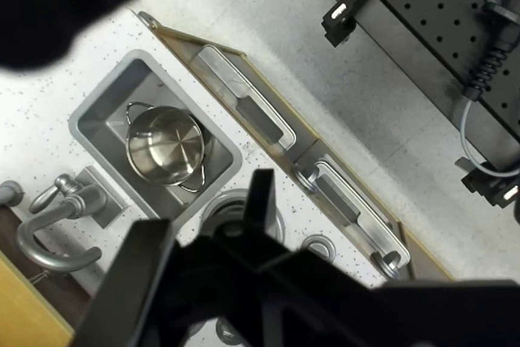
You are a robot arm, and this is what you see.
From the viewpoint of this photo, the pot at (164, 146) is 74.2 centimetres away.
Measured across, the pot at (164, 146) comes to 13.0 centimetres.
